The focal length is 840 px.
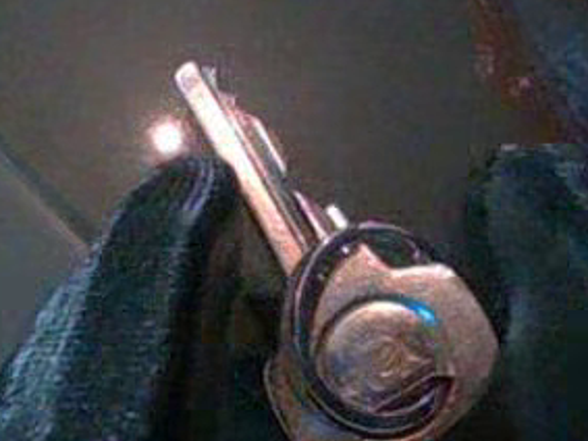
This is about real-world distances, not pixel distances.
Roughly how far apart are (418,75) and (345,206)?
22mm

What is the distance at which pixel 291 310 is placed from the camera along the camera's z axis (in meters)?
0.097

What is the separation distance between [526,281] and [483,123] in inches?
1.25

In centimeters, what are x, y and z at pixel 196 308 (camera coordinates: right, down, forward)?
(-0.9, 0.7, 7.5)

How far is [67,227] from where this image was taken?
0.380 feet

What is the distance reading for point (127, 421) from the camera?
6.4 centimetres

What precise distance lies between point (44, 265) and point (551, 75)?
7.5cm

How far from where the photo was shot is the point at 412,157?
11.6 cm

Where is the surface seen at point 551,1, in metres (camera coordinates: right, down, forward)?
(0.037, -0.032, 0.117)

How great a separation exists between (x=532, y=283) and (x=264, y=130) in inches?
1.69

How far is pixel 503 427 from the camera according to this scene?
4.22 inches

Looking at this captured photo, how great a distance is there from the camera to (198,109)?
11.3cm

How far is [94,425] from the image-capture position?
63 mm

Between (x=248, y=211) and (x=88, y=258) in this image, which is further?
(x=248, y=211)

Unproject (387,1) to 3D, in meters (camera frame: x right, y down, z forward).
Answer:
(0.014, -0.033, 0.120)

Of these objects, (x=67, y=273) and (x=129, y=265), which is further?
(x=67, y=273)

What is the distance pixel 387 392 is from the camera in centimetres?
9.5

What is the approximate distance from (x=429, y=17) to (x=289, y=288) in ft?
0.155

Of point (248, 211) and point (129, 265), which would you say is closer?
point (129, 265)

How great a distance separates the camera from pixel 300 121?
11.7 cm

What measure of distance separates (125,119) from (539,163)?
0.191ft
